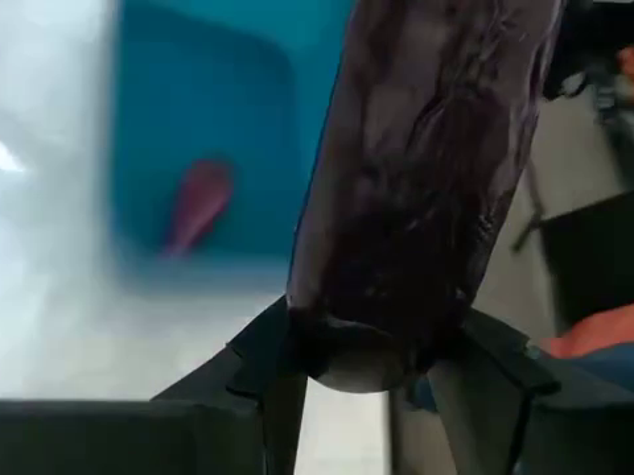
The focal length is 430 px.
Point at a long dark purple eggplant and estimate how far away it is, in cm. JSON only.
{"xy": [433, 111], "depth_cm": 6.2}
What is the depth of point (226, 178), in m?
0.22
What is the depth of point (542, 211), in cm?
219.1
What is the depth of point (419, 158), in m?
0.07
